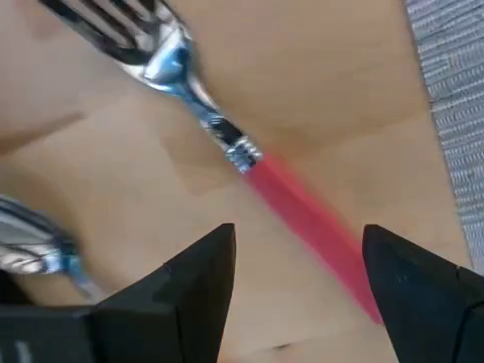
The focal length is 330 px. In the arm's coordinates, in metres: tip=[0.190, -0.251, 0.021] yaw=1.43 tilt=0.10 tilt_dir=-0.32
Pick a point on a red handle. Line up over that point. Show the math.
Red handle: pixel (296, 218)
Spot straight below the gripper: (300, 193)
Gap right in the picture ≈ -0.001 m
Gap up in the picture ≈ -0.012 m
Picture right, in the arm's axes = (cos(yaw), sin(yaw)) = (cos(1.43), sin(1.43)) = (0.140, 0.990)
Picture up, in the arm's axes = (-sin(yaw), cos(yaw)) = (-0.990, 0.140)
Move = gap right * picture right + gap up * picture up = -0.001 * (0.140, 0.990) + (-0.012) * (-0.990, 0.140) = (0.012, -0.003) m
New position = tip + move = (0.190, -0.251) + (0.012, -0.003) = (0.202, -0.254) m
Length of the move = sqrt(0.012^2 + (-0.003)^2) = 0.012 m
Already lined up (within 0.02 m)? 0.012 < 0.02, so yes
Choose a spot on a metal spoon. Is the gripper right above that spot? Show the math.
Metal spoon: pixel (10, 237)
Spot straight below the gripper: (300, 193)
Gap right in the picture ≈ -0.138 m
Gap up in the picture ≈ -0.024 m
Picture right, in the arm's axes = (cos(yaw), sin(yaw)) = (cos(1.43), sin(1.43)) = (0.140, 0.990)
Picture up, in the arm's axes = (-sin(yaw), cos(yaw)) = (-0.990, 0.140)
Move = gap right * picture right + gap up * picture up = -0.138 * (0.140, 0.990) + (-0.024) * (-0.990, 0.140) = (0.004, -0.140) m
New position = tip + move = (0.190, -0.251) + (0.004, -0.140) = (0.194, -0.391) m
Length of the move = sqrt(0.004^2 + (-0.140)^2) = 0.140 m
Lined up (within 0.02 m)? 0.140 >= 0.02, so no
